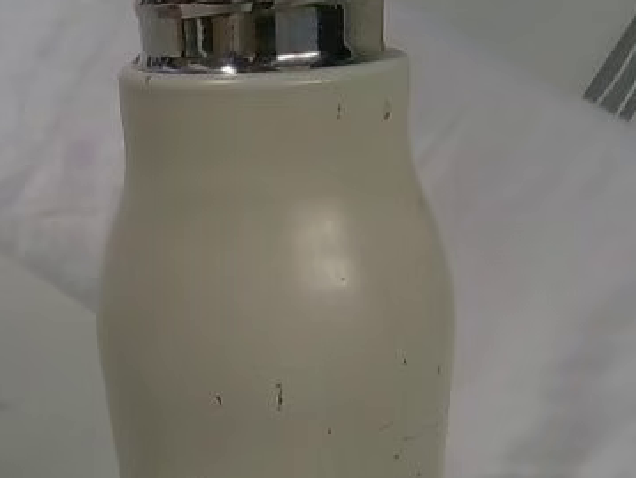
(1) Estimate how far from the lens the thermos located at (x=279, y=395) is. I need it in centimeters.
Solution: Approximately 11.4 cm
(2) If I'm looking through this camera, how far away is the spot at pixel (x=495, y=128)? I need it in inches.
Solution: Approximately 20.5 in
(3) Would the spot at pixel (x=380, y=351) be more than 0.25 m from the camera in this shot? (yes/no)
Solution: No
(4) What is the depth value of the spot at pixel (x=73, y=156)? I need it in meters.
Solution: Approximately 0.585 m
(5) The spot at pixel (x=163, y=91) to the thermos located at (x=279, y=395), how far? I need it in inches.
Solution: Approximately 2.1 in
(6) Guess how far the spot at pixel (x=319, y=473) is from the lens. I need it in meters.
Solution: Approximately 0.120 m
